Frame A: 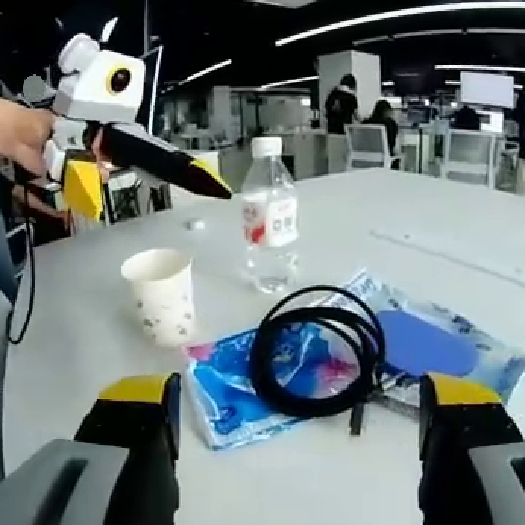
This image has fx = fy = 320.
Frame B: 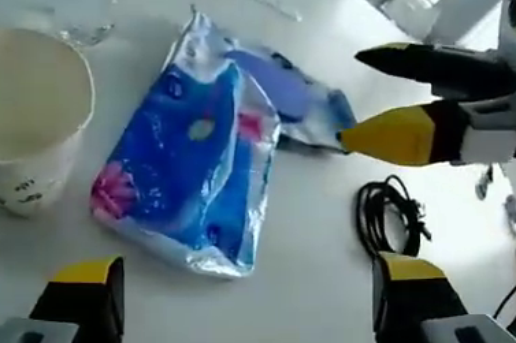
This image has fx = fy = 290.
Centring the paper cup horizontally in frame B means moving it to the right.
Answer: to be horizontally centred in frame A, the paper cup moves right.
